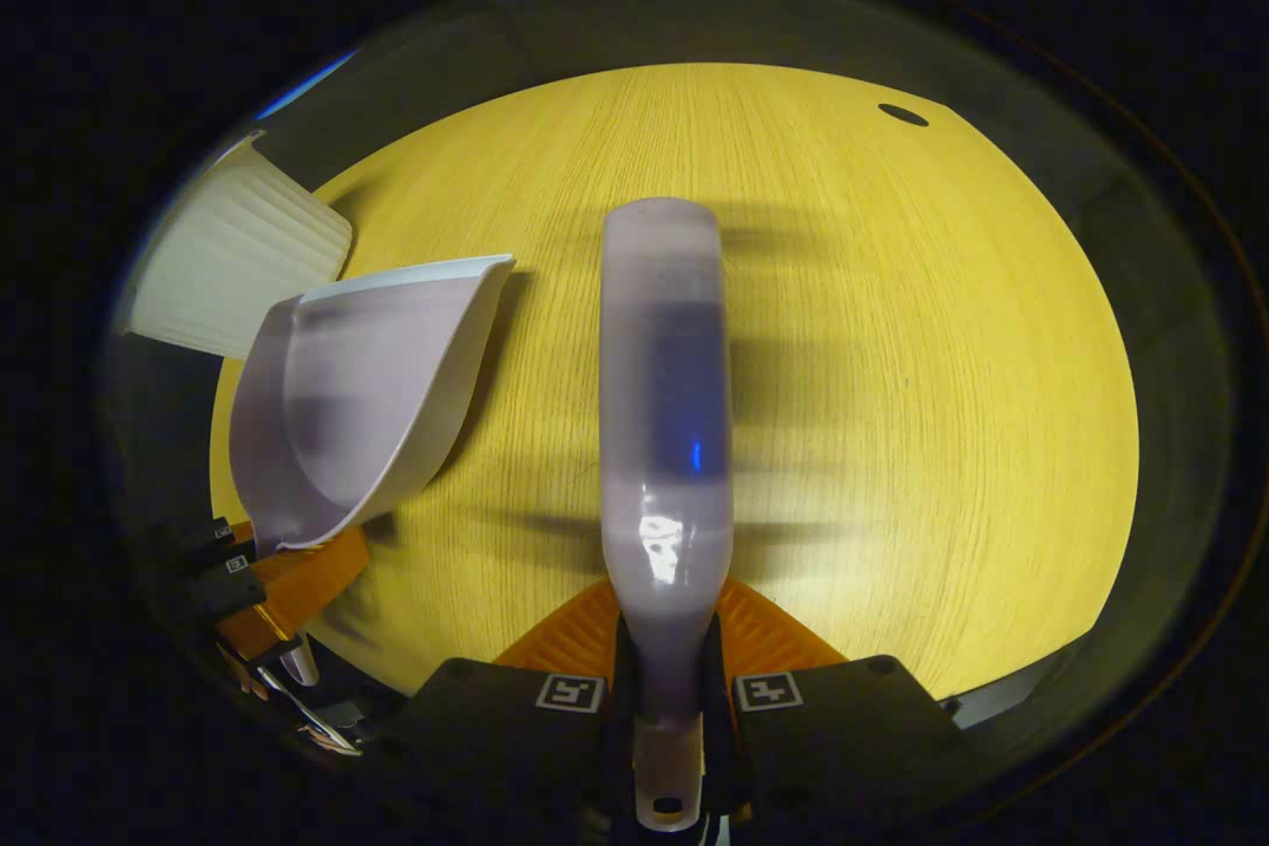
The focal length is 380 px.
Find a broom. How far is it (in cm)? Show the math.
Position in the image: (663, 385)
Opposite edges: (601, 517), (731, 512)
Size in the image = √((731 - 601)² + (517 - 512)²) = 130 px
Real size ≈ 3.2 cm
Depth = focal length × real size / size in the image = 380 × 3.2 / 130 = 9.4 cm
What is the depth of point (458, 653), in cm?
15.5
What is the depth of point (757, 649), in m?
0.08
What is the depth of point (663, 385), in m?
0.09
